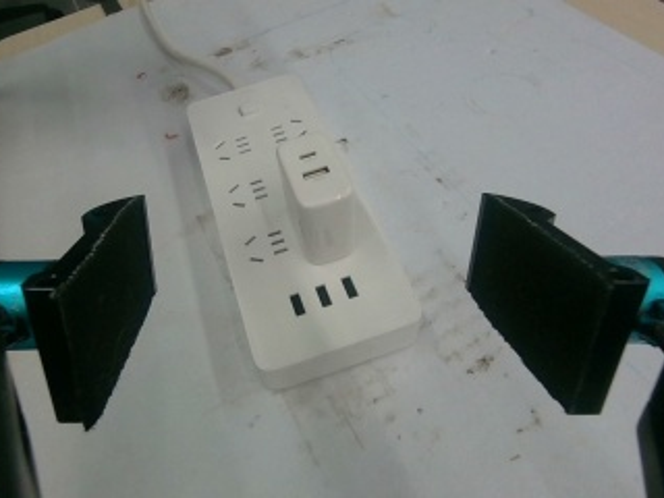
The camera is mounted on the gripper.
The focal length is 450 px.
Check whether the width of the power strip is under 5 cm.
No
What's the camera's distance to the power strip in cm?
22.6 cm
